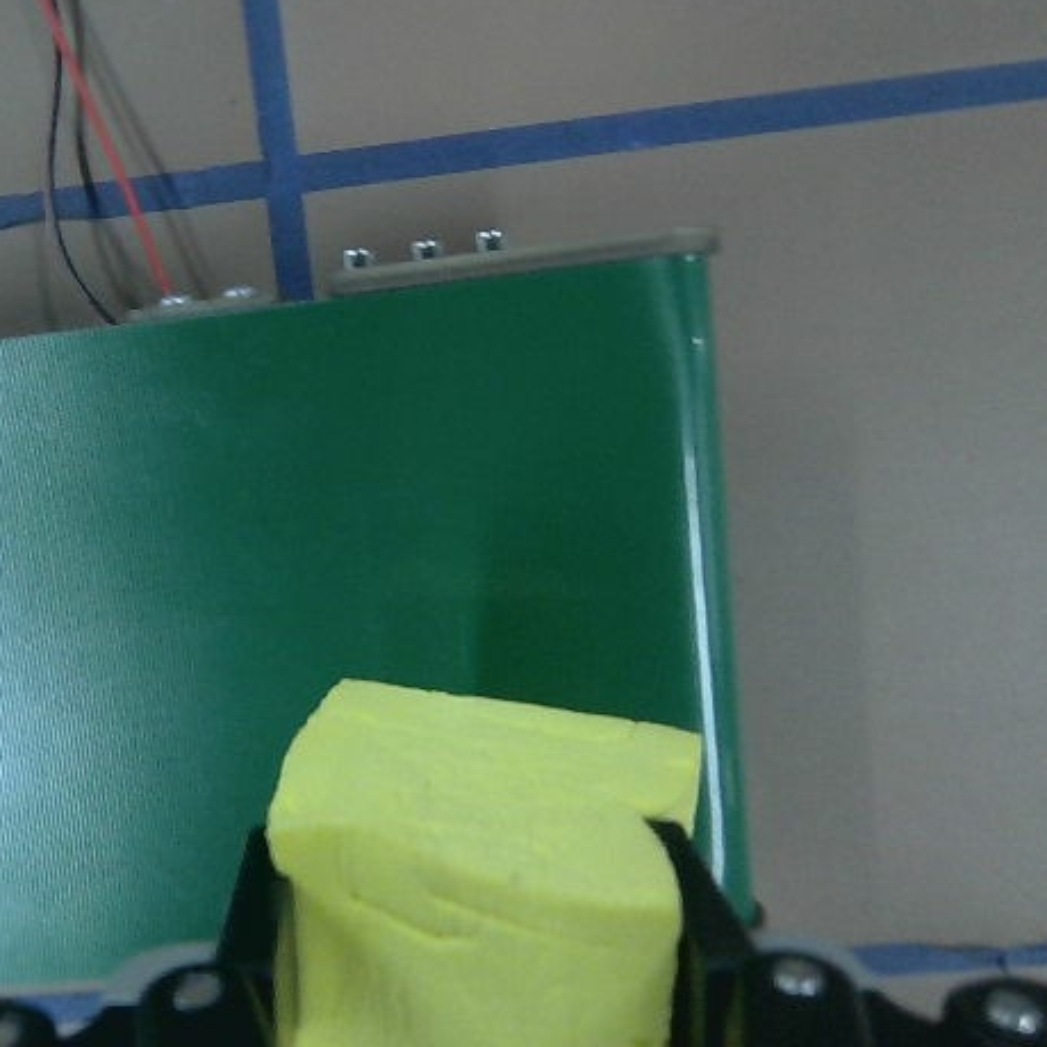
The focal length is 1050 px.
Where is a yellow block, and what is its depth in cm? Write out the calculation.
Position in the image: (463, 843)
Edges: (273, 857), (679, 909)
Span in pixels = √((679 - 273)² + (909 - 857)²) = 409 px
True span ≈ 5.4 cm
Distance from the camera = focal length · true span / span in pixels = 1050 · 5.4 / 409 = 13.9 cm
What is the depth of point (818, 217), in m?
0.275
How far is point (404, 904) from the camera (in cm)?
13.9
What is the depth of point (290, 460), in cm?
22.4
